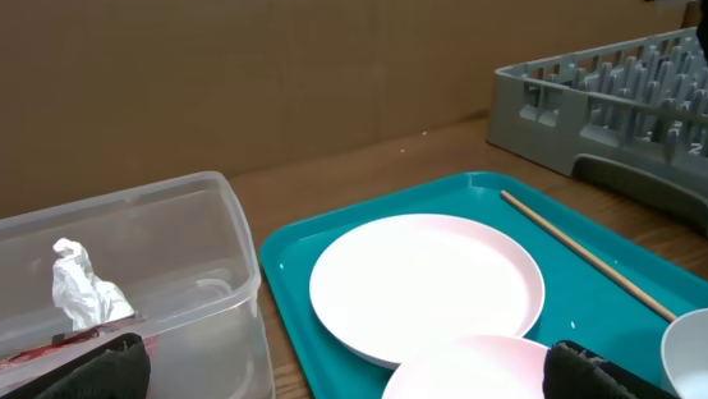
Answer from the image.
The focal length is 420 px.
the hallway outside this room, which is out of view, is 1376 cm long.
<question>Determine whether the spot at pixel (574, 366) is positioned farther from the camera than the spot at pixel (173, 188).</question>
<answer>no</answer>
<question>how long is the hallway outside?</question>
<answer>1376 cm</answer>
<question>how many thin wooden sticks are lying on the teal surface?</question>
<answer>just one</answer>
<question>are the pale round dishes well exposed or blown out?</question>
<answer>pretty blown out</answer>
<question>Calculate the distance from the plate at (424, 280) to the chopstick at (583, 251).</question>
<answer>5.8 in</answer>
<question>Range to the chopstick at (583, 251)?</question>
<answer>14.7 in</answer>
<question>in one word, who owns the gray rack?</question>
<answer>unknown</answer>
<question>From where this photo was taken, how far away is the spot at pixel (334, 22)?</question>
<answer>22.4 in</answer>
